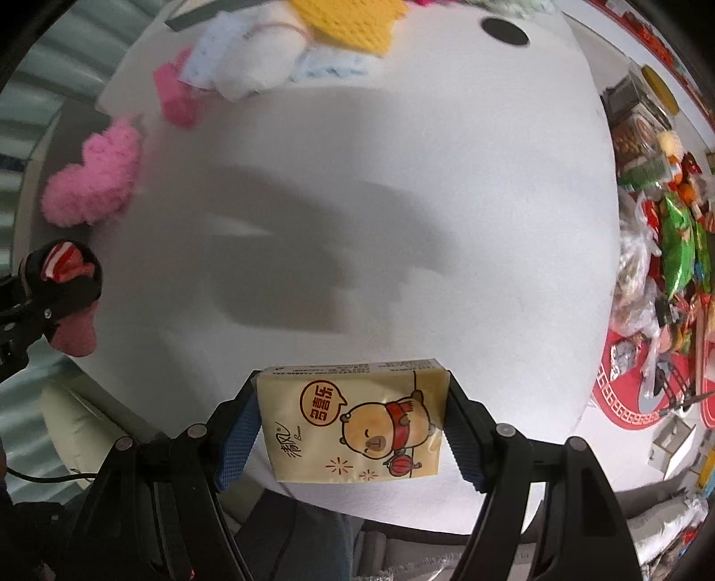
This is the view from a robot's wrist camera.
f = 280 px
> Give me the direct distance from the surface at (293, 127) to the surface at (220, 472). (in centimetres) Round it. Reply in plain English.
The actual distance between the surface at (293, 127) and the surface at (220, 472) is close to 26 centimetres.
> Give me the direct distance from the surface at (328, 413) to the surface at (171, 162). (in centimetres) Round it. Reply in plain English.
The actual distance between the surface at (328, 413) and the surface at (171, 162) is close to 31 centimetres.
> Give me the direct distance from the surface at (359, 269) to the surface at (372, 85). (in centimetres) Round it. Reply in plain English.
The actual distance between the surface at (359, 269) and the surface at (372, 85) is close to 18 centimetres.
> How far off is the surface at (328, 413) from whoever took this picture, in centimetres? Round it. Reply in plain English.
The surface at (328, 413) lies at roughly 10 centimetres from the camera.
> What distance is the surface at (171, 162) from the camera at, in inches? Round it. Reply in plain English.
Relative to the camera, the surface at (171, 162) sits at a depth of 9 inches.
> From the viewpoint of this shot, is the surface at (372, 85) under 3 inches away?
No
